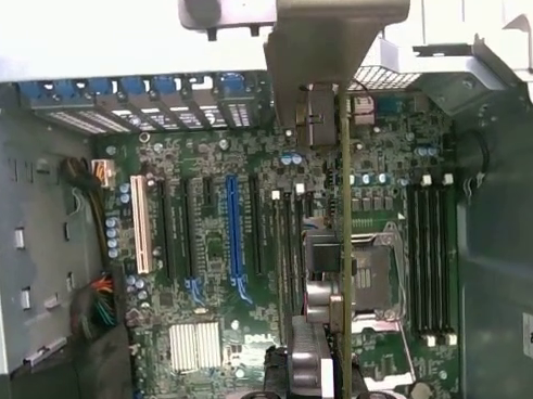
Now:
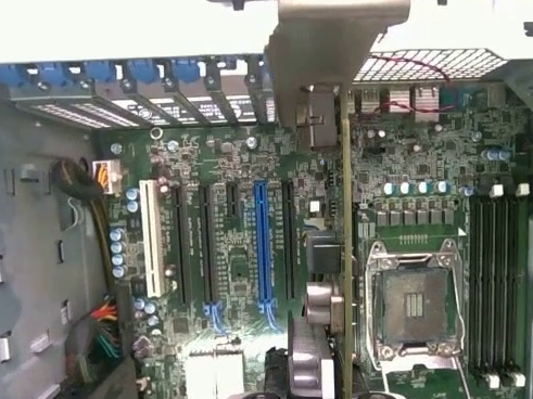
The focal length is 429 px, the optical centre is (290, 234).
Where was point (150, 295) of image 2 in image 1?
[140, 272]
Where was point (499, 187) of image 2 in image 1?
[428, 177]
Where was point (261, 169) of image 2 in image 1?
[231, 166]
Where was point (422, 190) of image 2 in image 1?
[366, 181]
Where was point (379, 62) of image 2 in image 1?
hidden
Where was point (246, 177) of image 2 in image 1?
[220, 172]
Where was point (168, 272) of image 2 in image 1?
[155, 253]
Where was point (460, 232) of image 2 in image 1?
[400, 216]
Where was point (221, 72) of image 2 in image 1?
[193, 86]
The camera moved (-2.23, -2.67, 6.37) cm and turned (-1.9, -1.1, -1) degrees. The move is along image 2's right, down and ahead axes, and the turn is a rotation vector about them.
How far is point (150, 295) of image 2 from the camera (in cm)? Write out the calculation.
Same point in image 1: (140, 272)
Lens distortion: small
Corrected for the turn = (140, 272) rotated by (1.9, 1.1, 1) degrees = (149, 255)
Shift in y = 255 - 295 = -40 px
Pixels from centre = 255 - 234 = 21 px
Depth = (focal length * move down - pixels from centre * move ahead) / shift = (429 * (-2.67) - 21 * 6.37) / (-40) = (-1145.43 - 133.77) / (-40) = -1279.2 / (-40) = 32.0 cm
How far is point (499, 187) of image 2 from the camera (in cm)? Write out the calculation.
Same point in image 1: (428, 177)
Lens distortion: small
Corrected for the turn = (428, 177) rotated by (1.9, 1.1, 1) degrees = (439, 165)
Shift in x = 439 - 499 = -60 px
Pixels from centre = 439 - 290 = 149 px
Depth = (focal length * move right - pixels from centre * move ahead) / shift = (429 * (-2.23) - 149 * 6.37) / (-60) = (-956.67 - 949.13) / (-60) = -1905.8 / (-60) = 31.8 cm
